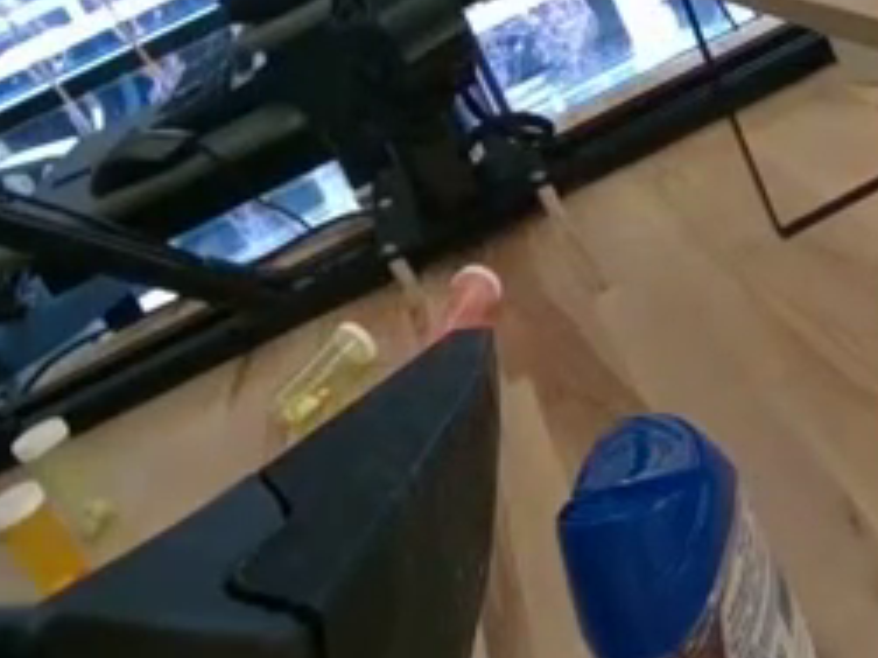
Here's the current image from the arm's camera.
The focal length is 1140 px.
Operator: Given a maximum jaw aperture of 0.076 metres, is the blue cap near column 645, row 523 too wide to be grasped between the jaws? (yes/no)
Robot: no
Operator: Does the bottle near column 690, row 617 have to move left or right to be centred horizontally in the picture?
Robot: left
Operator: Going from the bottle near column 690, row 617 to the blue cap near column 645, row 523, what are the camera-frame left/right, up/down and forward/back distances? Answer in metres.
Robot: left: 0.010 metres, then up: 0.020 metres, then forward: 0.006 metres
